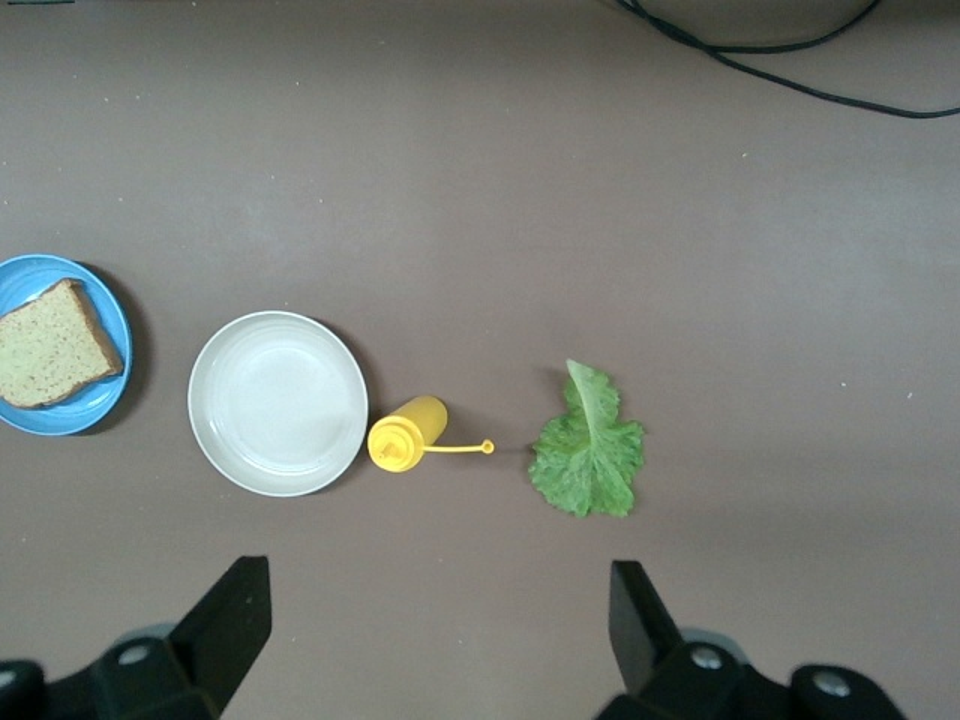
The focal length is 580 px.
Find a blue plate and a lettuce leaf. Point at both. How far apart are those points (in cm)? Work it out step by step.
Blue plate: at (27, 276), depth ≈ 63.5 cm
Lettuce leaf: at (588, 461), depth ≈ 59.4 cm
Gap across the image ≈ 64.2 cm
Depth gap = 63.5 - 59.4 = 4.1 cm
Total distance = √(gap across the image² + depth gap²) = √(64.2² + 4.1²) = 64.3 cm
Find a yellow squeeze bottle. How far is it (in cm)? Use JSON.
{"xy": [398, 441], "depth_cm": 47.4}
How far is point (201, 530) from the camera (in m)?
0.658
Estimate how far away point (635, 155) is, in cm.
58.1
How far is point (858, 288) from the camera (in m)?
0.573
